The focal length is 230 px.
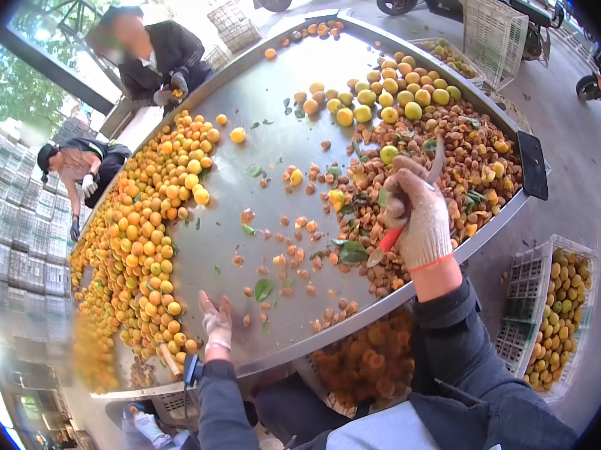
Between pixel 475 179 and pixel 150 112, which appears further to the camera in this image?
pixel 150 112

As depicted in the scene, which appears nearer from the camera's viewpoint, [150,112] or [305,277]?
[305,277]

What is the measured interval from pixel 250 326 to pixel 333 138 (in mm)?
502

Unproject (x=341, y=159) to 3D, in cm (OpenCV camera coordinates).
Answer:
(9.8, -15.5, 52.9)

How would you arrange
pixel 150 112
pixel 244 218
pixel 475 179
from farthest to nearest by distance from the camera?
pixel 150 112, pixel 244 218, pixel 475 179

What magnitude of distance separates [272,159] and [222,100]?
53.1cm

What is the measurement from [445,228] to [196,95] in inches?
41.64

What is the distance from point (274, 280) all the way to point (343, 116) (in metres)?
0.42

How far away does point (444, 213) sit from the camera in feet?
0.79

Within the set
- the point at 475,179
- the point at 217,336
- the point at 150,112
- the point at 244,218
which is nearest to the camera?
the point at 475,179

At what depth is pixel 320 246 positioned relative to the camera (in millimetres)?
486

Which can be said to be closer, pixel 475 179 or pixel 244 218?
pixel 475 179

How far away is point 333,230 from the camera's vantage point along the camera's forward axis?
490 mm

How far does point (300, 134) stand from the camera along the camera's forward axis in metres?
0.59

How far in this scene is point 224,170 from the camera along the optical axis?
2.178 ft

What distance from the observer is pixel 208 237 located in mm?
602

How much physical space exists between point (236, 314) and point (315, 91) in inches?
25.31

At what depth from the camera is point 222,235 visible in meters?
0.59

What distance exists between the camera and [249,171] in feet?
2.04

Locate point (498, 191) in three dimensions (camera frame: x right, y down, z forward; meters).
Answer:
(0.405, -0.070, 0.339)

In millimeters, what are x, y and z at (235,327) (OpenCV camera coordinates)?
(-154, 244, 498)

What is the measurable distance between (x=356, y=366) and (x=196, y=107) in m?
1.17

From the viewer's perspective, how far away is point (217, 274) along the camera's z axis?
0.56 m
